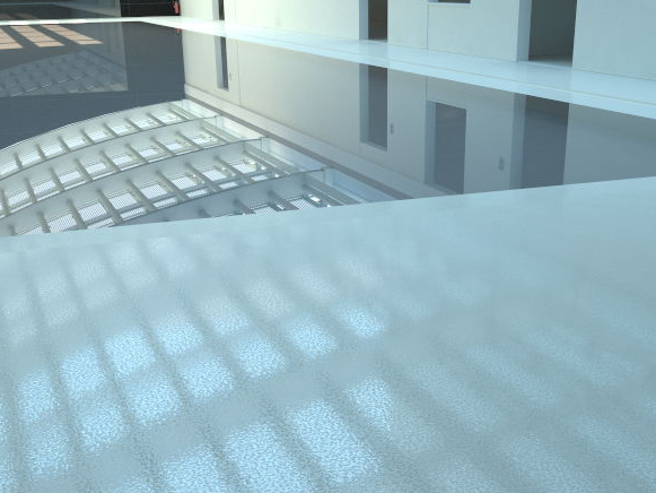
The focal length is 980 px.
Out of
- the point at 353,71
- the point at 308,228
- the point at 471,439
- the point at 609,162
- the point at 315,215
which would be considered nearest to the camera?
the point at 471,439

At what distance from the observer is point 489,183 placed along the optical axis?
7.48 metres

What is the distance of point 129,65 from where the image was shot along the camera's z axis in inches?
747

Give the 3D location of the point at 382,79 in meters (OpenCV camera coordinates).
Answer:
(0.82, -2.46, 15.42)

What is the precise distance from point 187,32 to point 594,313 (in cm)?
2760

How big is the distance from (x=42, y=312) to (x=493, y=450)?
236 cm

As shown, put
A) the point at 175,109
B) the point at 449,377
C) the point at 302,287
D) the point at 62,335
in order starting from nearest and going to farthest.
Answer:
the point at 449,377, the point at 62,335, the point at 302,287, the point at 175,109

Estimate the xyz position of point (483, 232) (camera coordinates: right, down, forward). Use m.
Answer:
(0.91, -0.08, 5.83)

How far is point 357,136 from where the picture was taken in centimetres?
989

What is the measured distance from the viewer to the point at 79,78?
1643 cm

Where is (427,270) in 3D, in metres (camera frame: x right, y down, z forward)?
(0.51, 0.13, 5.06)

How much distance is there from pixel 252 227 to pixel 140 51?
56.9 feet

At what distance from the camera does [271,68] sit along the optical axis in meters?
17.7

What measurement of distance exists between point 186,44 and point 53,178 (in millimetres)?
17274

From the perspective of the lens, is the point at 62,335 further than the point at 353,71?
No

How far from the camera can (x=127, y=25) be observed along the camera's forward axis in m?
36.0

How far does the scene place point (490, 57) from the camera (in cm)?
1850

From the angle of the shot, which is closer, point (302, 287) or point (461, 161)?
point (302, 287)

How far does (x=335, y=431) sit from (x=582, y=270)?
2254mm

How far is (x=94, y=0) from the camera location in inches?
1610

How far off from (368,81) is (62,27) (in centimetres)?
2268

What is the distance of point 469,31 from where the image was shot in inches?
757

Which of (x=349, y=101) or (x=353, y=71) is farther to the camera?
(x=353, y=71)
